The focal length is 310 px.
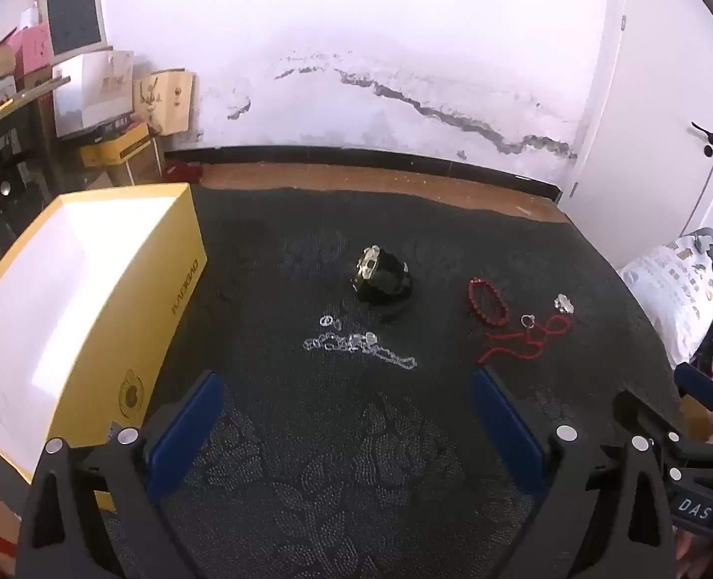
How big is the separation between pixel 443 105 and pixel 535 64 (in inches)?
25.06

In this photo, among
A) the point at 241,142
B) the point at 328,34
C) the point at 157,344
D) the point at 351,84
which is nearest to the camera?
the point at 157,344

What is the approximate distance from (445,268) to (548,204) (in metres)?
1.780

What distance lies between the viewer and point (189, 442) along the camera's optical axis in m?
0.076

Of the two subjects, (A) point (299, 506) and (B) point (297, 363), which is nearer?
(A) point (299, 506)

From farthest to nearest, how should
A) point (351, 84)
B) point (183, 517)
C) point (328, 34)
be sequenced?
1. point (351, 84)
2. point (328, 34)
3. point (183, 517)

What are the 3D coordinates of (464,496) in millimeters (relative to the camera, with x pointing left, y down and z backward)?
(-90, 170, -196)

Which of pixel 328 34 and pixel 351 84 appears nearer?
pixel 328 34

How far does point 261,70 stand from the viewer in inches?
45.63

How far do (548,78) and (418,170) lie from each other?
3.305 feet

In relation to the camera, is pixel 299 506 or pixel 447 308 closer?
pixel 299 506

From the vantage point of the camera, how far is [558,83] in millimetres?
1139

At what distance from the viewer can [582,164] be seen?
4.448 ft

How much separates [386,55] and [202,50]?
0.926 meters

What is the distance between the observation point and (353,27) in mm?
1033

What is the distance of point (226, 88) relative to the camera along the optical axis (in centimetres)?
120.1

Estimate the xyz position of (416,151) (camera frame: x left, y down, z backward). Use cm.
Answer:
(-33.7, -75.3, -152.7)

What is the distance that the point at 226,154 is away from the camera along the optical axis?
1.474 m

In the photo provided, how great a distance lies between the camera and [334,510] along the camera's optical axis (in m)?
0.184

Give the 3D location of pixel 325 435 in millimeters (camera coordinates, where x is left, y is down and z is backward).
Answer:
(25, 120, -226)

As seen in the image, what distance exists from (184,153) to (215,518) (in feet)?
5.982

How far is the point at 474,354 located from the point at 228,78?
1.620 metres

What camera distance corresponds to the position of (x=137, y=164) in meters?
1.036
